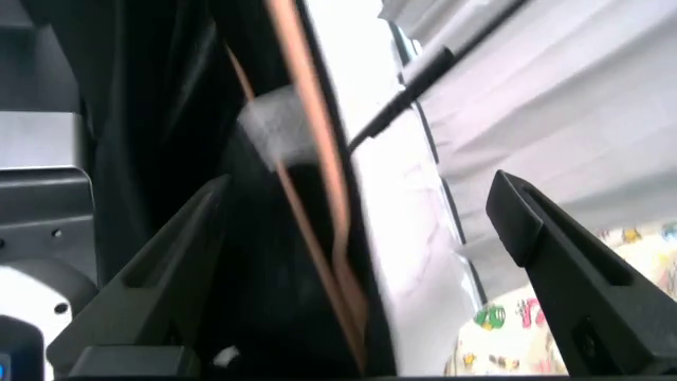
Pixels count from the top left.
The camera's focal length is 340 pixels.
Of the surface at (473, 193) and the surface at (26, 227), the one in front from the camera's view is the surface at (26, 227).
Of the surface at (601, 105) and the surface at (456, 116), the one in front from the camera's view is the surface at (601, 105).
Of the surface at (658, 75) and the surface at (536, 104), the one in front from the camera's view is the surface at (658, 75).
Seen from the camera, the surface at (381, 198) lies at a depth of 1.45 m.
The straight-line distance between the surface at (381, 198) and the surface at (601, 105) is 0.84 m.
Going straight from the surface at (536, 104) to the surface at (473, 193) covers 0.45 m.
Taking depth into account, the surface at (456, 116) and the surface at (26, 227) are 1.61 m apart.
